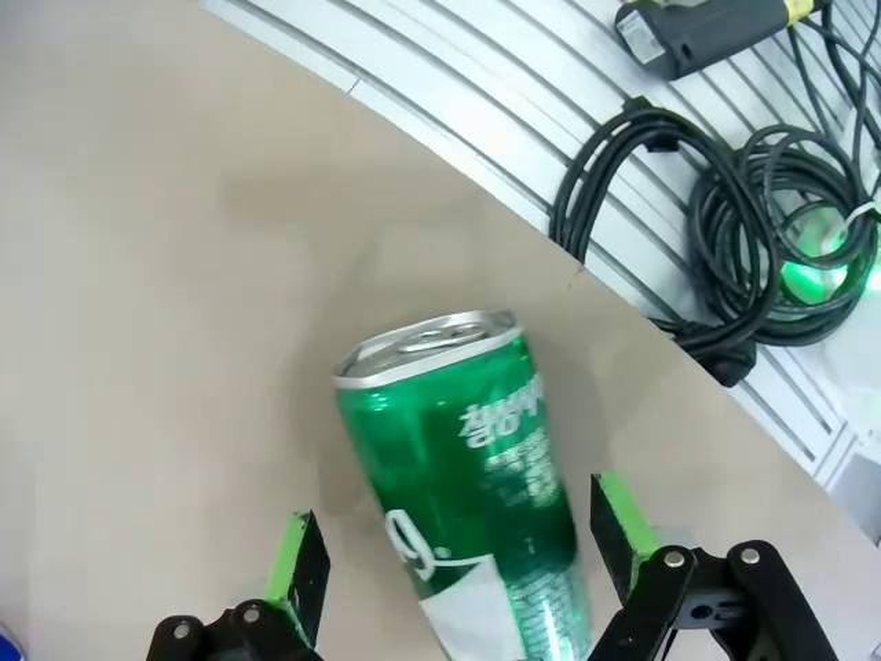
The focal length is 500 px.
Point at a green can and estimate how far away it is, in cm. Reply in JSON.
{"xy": [468, 467], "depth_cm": 9.5}
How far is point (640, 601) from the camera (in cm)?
7.6
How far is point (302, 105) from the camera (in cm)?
12.0
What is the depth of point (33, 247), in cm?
11.1
